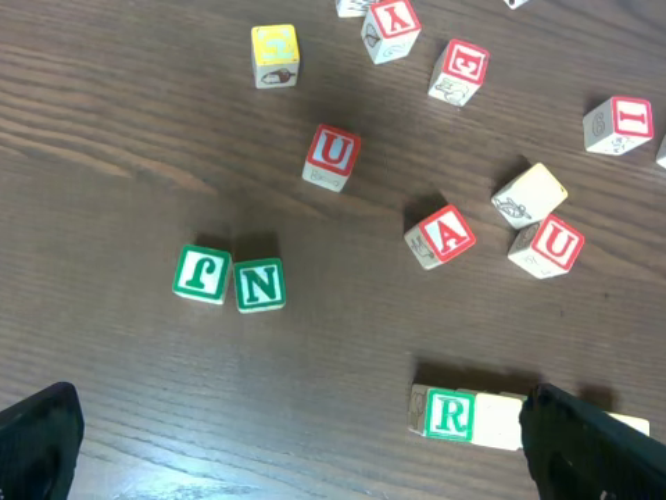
Which one is more distant from the lens: point 432,460 or point 446,95?
A: point 446,95 B: point 432,460
A

What's the camera's distance to point 638,339?
A: 33.9 cm B: 17.0 cm
A

Is point 83,467 more in the foreground than point 100,104?
A: No B: Yes
B

